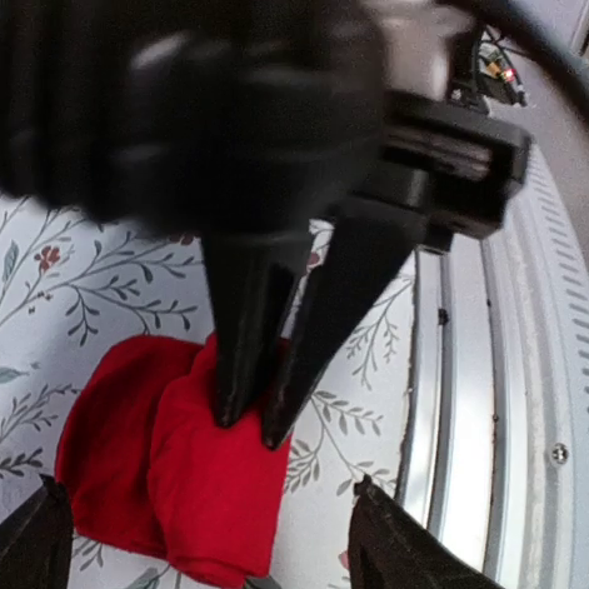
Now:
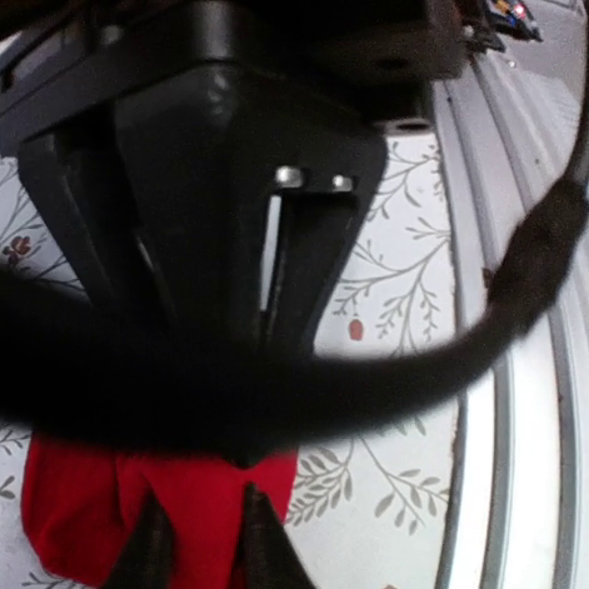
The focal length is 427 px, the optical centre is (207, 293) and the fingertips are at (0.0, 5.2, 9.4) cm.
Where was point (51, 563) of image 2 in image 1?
[81, 523]
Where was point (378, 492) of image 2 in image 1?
[340, 476]
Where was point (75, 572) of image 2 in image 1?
[99, 531]
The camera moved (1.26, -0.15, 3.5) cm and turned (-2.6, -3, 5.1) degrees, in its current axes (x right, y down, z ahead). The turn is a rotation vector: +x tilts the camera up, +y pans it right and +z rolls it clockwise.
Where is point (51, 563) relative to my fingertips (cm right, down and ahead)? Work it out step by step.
Same point in image 1: (81, 523)
Lens distortion: too large to triangulate
Depth ~ 9.5 cm
Right of the camera ~ -4.2 cm
Down from the camera ~ 7.3 cm
From the fingertips = (right, down, depth) - fingertips = (-4.2, 7.3, 9.5) - (0.0, 5.2, 9.4) = (-4.2, 2.1, 0.1) cm
Between the fingers? no
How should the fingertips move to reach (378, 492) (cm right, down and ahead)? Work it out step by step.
Same point in image 1: (340, 476)
Lens distortion: too large to triangulate
Depth ~ 10.9 cm
Right of the camera ~ 5.0 cm
Down from the camera ~ 5.8 cm
From the fingertips = (right, down, depth) - fingertips = (5.0, 5.8, 10.9) - (0.0, 5.2, 9.4) = (5.0, 0.6, 1.5) cm
Between the fingers? maybe
